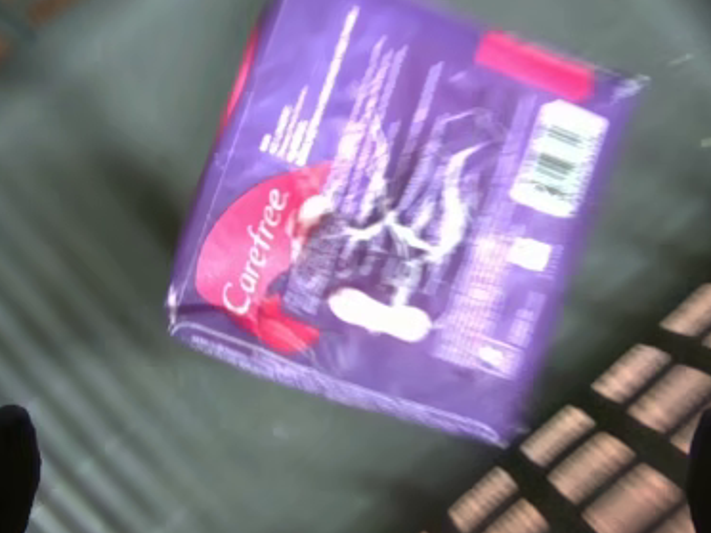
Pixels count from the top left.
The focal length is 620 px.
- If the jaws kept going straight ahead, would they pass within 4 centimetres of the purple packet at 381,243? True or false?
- true
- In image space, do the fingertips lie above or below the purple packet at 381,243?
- below
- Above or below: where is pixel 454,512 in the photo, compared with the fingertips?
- below
